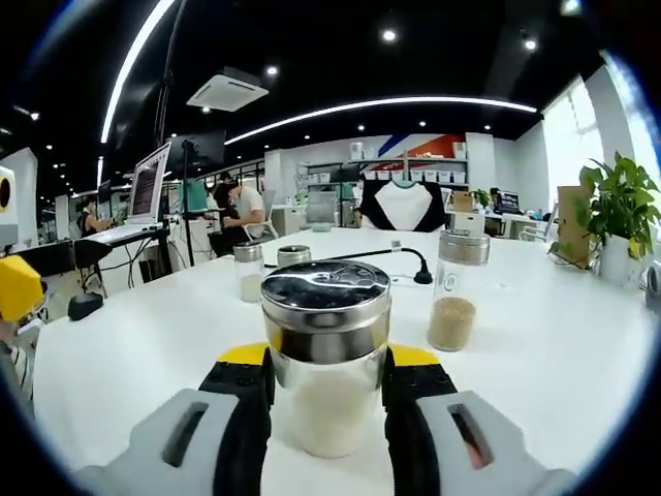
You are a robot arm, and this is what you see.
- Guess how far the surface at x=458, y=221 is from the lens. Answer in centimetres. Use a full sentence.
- From where the picture was taken, the surface at x=458, y=221 is about 219.2 centimetres away.
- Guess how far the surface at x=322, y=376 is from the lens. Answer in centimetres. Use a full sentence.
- From where the picture was taken, the surface at x=322, y=376 is about 7.0 centimetres away.
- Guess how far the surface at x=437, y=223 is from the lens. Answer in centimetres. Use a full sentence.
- From where the picture was taken, the surface at x=437, y=223 is about 102.4 centimetres away.
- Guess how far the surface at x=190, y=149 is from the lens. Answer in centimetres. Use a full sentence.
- From where the picture was taken, the surface at x=190, y=149 is about 142.3 centimetres away.
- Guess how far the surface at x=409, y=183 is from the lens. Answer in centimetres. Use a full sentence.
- From where the picture was taken, the surface at x=409, y=183 is about 111.9 centimetres away.
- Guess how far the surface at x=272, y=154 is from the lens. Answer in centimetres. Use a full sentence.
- From where the picture was taken, the surface at x=272, y=154 is about 547.4 centimetres away.
